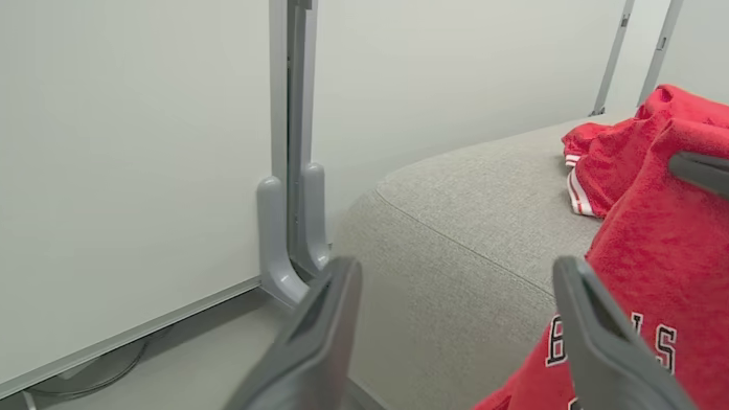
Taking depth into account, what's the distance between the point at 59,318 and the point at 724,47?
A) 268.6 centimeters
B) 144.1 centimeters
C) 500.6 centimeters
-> B
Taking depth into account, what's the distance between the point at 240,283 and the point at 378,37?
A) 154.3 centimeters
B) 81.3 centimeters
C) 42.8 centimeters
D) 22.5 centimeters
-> C
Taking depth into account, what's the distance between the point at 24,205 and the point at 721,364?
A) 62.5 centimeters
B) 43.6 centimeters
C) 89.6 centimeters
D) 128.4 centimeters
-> A
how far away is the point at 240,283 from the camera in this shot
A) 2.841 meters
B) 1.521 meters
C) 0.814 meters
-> C
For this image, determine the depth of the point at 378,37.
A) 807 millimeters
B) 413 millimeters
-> A
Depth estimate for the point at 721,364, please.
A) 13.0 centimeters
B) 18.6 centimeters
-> B
